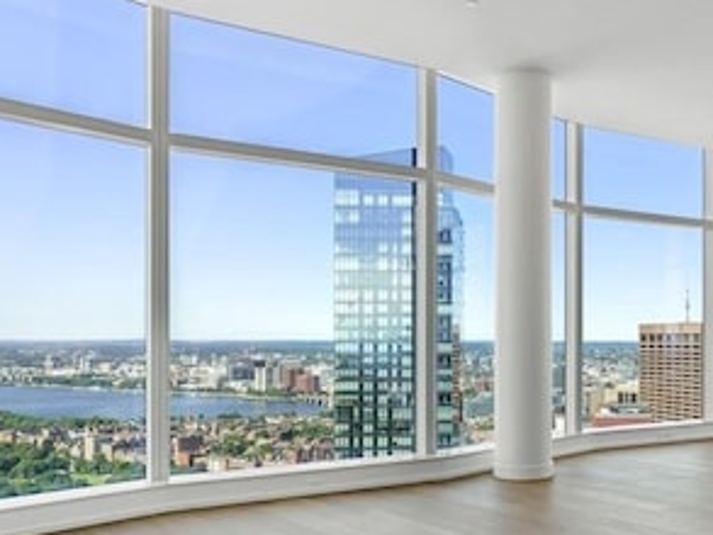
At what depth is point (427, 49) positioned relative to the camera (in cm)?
581

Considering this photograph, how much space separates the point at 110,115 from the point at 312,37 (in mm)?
1471

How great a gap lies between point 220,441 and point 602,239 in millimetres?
4464

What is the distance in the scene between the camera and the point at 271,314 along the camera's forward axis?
581cm

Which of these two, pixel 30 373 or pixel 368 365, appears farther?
pixel 368 365

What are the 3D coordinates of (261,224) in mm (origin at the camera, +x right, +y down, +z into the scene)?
(-661, -299, 5885)

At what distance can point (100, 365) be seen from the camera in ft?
17.3

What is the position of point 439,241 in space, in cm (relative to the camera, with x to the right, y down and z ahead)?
(74, -22, 644)

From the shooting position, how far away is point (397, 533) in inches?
170

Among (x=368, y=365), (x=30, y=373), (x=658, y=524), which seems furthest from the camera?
(x=368, y=365)

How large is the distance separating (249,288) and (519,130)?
251 cm

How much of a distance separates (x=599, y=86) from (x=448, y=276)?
213 cm

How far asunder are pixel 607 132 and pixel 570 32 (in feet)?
9.14

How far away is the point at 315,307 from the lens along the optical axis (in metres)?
5.98

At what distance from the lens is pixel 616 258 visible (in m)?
7.75

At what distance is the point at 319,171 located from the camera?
242 inches

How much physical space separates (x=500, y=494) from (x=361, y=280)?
2.05 meters

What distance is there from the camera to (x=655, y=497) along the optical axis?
499cm

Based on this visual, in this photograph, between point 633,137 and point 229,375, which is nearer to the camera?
point 229,375

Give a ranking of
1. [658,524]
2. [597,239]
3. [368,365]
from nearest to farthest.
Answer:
1. [658,524]
2. [368,365]
3. [597,239]

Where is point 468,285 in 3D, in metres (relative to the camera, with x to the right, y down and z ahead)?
(1.03, 0.17, 6.67)

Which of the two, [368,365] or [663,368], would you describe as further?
[663,368]

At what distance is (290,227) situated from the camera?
5995 mm
